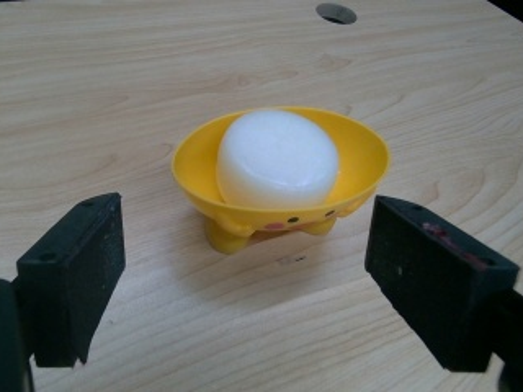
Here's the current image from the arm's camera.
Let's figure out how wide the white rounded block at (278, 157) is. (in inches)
2.5 inches, roughly.
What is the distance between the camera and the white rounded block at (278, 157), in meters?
Roughly 0.182 meters from the viewpoint.
